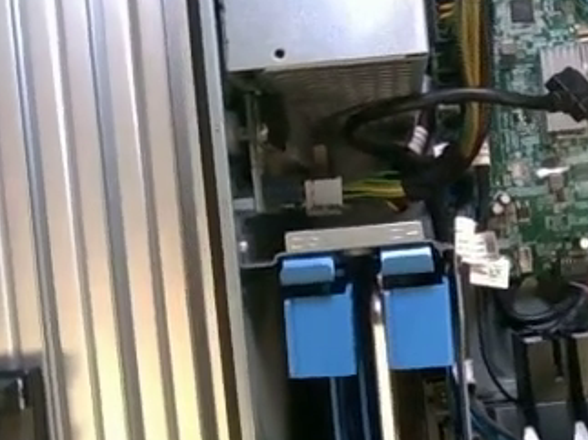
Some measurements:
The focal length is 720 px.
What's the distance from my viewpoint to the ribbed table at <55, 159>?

About 414 mm.

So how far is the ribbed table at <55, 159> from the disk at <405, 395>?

About 262 mm.

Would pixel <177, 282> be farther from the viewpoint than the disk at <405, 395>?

Yep.

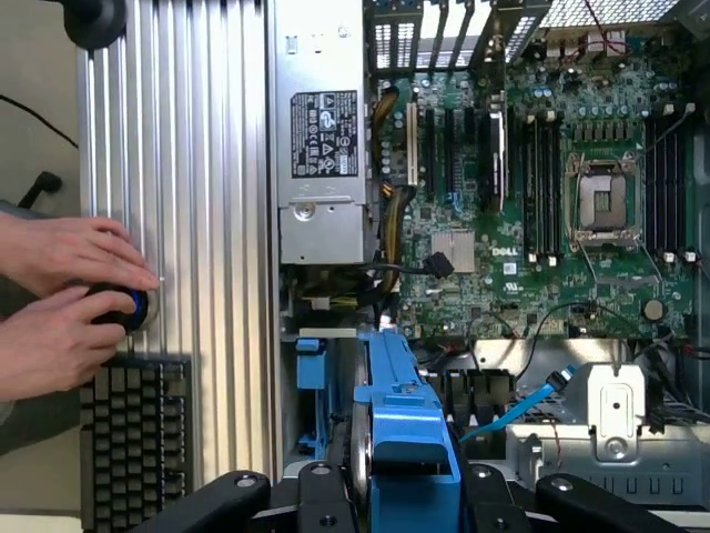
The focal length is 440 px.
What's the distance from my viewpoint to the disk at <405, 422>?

About 103 mm.

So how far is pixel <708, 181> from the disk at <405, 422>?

About 492 mm.

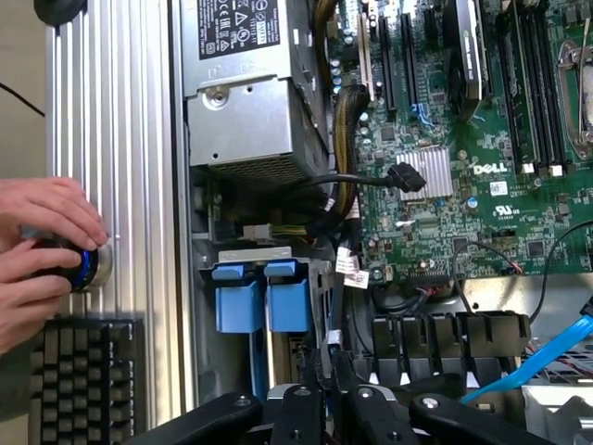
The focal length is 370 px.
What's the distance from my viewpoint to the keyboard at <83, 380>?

About 369 mm.

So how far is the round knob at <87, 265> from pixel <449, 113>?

About 396 mm.

